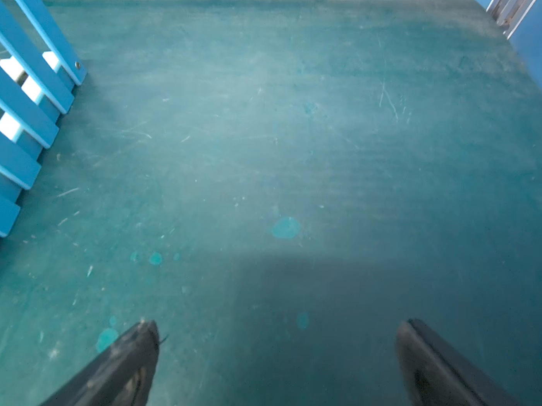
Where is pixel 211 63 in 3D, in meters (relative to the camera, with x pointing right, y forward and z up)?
(-0.062, 0.264, 0.135)

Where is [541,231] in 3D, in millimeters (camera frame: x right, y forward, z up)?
(180, 174, -18)

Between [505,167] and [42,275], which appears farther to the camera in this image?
[505,167]

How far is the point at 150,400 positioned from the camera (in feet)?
0.437

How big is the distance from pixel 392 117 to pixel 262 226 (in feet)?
0.490

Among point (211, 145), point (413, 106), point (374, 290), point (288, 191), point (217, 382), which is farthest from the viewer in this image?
point (413, 106)

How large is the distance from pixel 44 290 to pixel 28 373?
4.0 centimetres

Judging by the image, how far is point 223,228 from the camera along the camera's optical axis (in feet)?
0.580

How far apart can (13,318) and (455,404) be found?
0.212m

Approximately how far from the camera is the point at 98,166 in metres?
0.202

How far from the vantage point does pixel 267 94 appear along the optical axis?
0.791 ft

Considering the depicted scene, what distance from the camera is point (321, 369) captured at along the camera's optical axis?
0.454 feet

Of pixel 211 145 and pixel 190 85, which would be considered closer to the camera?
pixel 211 145

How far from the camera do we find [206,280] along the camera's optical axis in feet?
0.527

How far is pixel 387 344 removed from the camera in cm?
14.3

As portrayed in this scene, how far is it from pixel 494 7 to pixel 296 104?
11.78 inches

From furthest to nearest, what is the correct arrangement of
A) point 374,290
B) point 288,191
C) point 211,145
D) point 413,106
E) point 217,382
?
point 413,106
point 211,145
point 288,191
point 374,290
point 217,382

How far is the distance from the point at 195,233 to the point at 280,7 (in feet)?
0.966

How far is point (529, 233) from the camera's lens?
173 mm

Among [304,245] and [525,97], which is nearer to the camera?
[304,245]

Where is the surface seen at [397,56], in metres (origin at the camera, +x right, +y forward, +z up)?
(0.134, 0.269, 0.145)

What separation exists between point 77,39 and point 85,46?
0.020 meters

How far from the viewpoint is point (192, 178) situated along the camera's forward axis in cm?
19.6
